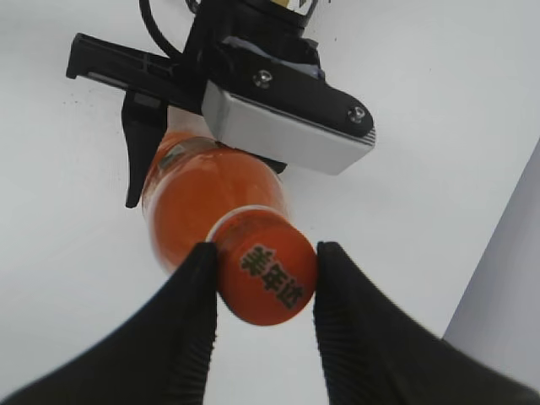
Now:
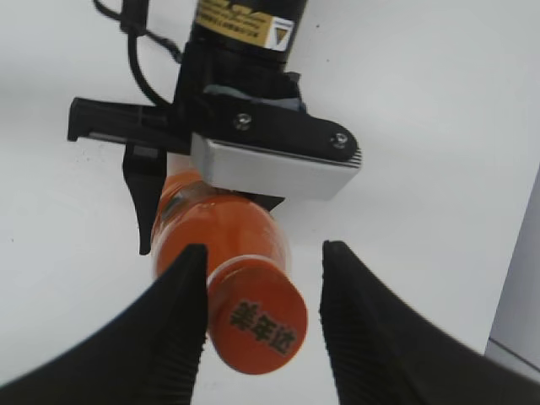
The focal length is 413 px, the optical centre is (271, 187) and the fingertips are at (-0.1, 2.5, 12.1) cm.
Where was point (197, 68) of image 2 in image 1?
[216, 18]
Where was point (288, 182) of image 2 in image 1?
[300, 149]
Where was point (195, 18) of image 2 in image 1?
out of view
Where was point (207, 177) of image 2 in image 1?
[219, 131]
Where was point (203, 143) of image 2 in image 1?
[220, 95]
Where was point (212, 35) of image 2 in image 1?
out of view
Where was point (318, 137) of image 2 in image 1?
[336, 108]
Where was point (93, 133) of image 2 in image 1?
[92, 73]
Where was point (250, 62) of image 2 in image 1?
[270, 21]
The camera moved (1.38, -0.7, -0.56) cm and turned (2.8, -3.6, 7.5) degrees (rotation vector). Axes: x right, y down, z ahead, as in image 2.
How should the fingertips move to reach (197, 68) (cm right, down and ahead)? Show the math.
Same point in image 1: (216, 18)
Lens distortion: small
Corrected for the turn = (216, 18) rotated by (-2.8, 3.6, -7.5) degrees = (223, 49)
Shift in x = 223 - 197 = 26 px
Pixels from centre = 223 - 271 = -48 px
Depth = (focal length · move right - pixels from centre · move ahead) / shift = (413 · 1.38 - (-48) · (-0.56)) / 26 = (569.94 - 26.88) / 26 = 543.06 / 26 = 20.9 cm
Right of the camera = (x - centre x) · depth / focal length = (197 - 271) · 20.9 / 413 = -3.7 cm
Down from the camera = (y - centre y) · depth / focal length = (68 - 187) · 20.9 / 413 = -6.0 cm
Offset = (right, down, depth) - fingertips = (-3.7, -6.0, 20.9) - (-0.1, 2.5, 12.1) = (-3.6, -8.5, 8.8) cm
Is that point where the fingertips would close? no
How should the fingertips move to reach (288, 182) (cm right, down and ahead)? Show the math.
Same point in image 1: (300, 149)
Lens distortion: small
Corrected for the turn = (300, 149) rotated by (-2.8, 3.6, -7.5) degrees = (322, 164)
Shift in x = 322 - 288 = 34 px
Pixels from centre = 322 - 271 = 51 px
Depth = (focal length · move right - pixels from centre · move ahead) / shift = (413 · 1.38 - 51 · (-0.56)) / 34 = (569.94 - (-28.56)) / 34 = 598.5 / 34 = 17.6 cm
Right of the camera = (x - centre x) · depth / focal length = (288 - 271) · 17.6 / 413 = 0.7 cm
Down from the camera = (y - centre y) · depth / focal length = (182 - 187) · 17.6 / 413 = -0.2 cm
Offset = (right, down, depth) - fingertips = (0.7, -0.2, 17.6) - (-0.1, 2.5, 12.1) = (0.8, -2.7, 5.5) cm
Is that point where the fingertips would close? no
